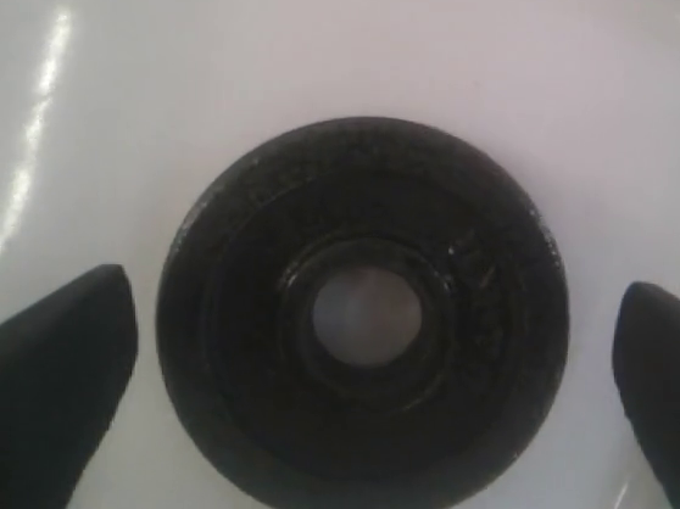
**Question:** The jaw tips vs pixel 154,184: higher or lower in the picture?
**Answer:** Lower

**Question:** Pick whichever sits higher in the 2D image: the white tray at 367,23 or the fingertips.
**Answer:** The white tray at 367,23

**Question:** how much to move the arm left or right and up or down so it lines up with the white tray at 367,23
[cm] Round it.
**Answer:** Left by 0cm / up by 6cm

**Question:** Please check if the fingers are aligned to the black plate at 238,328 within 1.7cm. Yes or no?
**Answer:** No

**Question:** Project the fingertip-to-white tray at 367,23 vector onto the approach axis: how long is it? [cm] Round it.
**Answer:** 6cm

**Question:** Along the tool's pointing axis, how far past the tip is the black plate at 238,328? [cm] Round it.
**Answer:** 2cm

